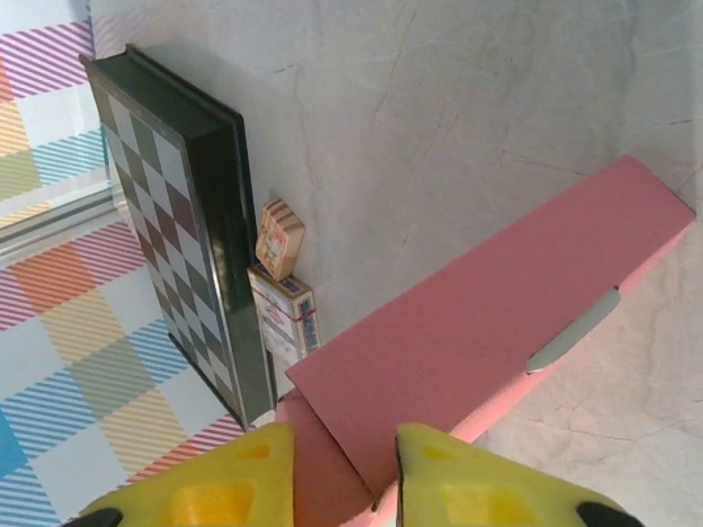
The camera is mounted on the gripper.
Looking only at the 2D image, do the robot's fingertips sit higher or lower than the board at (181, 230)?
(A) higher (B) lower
(B)
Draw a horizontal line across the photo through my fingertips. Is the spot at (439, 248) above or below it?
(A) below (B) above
(B)
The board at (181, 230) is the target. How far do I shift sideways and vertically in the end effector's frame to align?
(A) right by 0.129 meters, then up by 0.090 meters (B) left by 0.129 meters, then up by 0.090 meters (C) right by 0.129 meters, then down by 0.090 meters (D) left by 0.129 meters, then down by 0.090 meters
(D)
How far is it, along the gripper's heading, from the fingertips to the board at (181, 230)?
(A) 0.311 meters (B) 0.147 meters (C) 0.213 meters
(A)
